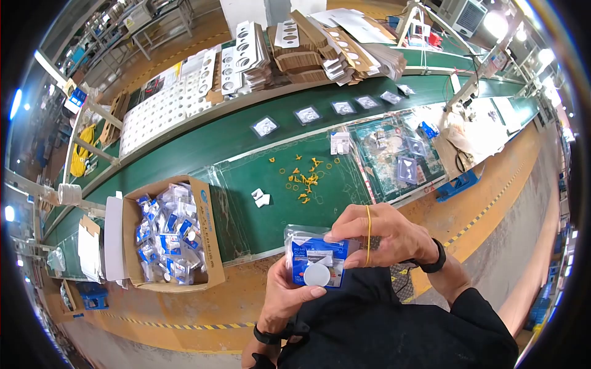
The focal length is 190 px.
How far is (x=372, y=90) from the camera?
2.702ft

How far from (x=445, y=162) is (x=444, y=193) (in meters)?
0.886

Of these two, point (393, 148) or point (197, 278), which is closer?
point (197, 278)

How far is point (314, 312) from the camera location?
338 mm

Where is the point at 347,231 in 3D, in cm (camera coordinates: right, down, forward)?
(6.2, 5.8, 20.8)

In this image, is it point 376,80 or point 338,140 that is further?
point 376,80

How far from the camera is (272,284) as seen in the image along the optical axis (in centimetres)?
25.5

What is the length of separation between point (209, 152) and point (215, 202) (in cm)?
22.8

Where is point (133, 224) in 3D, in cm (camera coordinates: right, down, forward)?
(-70.9, 18.8, 59.2)

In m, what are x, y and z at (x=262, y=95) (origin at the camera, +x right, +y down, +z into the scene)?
(-0.140, -0.384, 0.776)

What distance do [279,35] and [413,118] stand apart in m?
0.742

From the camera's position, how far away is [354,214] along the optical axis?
0.225 meters

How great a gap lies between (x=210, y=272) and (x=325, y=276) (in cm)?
44.0

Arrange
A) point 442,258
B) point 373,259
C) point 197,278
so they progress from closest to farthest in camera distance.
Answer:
1. point 373,259
2. point 442,258
3. point 197,278

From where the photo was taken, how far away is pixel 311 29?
0.564 m

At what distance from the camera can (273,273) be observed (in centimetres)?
25.9

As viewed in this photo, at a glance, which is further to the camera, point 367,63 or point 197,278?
point 367,63

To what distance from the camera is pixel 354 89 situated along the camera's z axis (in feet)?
2.689

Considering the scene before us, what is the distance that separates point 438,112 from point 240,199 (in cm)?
109.7

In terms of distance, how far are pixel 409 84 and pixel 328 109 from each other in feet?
1.814

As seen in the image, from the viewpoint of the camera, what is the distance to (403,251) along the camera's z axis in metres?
0.203

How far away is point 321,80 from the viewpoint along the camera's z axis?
0.720m

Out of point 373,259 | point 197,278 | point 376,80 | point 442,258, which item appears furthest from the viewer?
point 376,80
